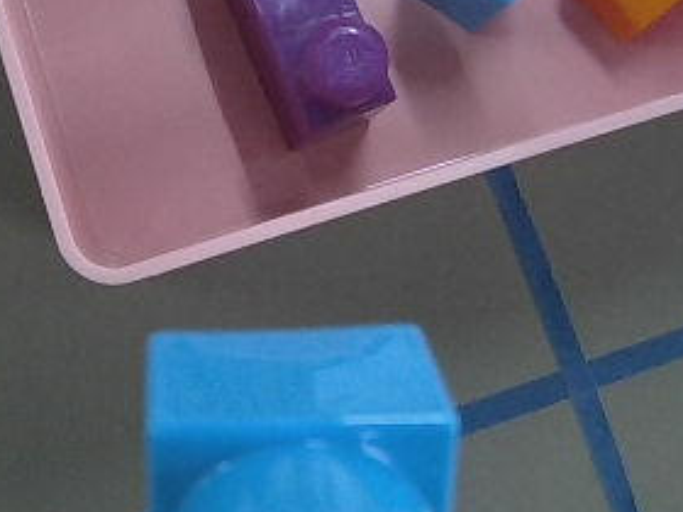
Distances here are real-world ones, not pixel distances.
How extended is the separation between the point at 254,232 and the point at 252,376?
0.145 m

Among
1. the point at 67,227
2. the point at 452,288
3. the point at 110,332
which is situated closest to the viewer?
the point at 67,227

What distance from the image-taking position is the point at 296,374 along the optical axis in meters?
0.143

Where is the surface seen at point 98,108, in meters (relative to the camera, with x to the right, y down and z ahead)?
(-0.083, -0.051, 0.381)

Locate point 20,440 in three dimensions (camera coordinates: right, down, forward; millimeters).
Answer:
(-105, 61, 368)

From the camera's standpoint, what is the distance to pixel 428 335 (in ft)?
1.307

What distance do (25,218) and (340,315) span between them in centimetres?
11.2

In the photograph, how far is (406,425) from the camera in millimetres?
137

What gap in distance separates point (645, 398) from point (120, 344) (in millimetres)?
182

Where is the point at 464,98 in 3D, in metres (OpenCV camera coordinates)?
(0.043, -0.056, 0.408)

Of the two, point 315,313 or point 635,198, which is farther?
point 635,198

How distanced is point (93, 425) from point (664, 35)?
0.808 feet

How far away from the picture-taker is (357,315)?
0.394 m

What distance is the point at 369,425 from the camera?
0.136 meters

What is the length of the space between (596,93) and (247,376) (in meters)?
0.303

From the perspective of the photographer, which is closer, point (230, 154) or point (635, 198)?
point (230, 154)

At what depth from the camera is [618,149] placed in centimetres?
41.7

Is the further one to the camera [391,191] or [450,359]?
[450,359]

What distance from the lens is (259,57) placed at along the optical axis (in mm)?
369

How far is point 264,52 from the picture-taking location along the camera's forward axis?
0.363 m

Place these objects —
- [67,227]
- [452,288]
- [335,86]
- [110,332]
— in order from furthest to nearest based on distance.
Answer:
[452,288]
[110,332]
[335,86]
[67,227]

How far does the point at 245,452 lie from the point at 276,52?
0.779ft

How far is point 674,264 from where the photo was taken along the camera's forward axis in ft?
1.370
